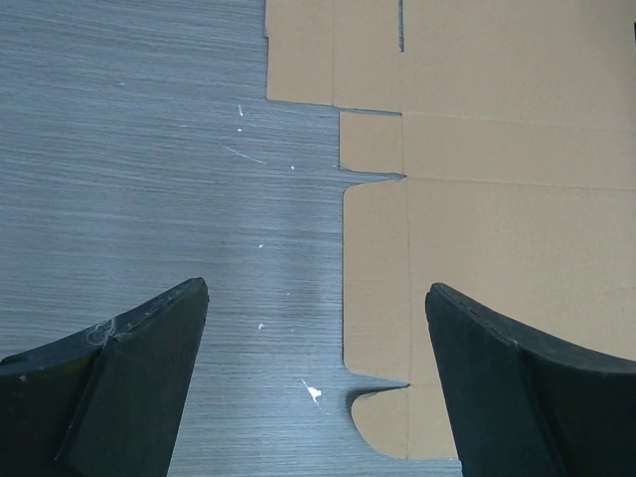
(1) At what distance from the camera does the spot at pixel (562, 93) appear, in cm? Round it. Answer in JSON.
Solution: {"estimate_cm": 38}
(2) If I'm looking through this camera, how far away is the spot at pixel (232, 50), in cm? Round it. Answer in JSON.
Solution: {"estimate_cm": 34}
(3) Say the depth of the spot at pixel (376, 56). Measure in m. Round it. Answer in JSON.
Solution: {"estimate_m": 0.36}
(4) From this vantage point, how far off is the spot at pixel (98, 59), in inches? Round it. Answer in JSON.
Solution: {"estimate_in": 13}
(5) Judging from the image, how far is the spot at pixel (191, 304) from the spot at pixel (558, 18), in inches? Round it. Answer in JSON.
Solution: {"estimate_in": 18}
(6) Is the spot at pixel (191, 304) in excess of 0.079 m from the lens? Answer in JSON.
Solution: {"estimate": true}
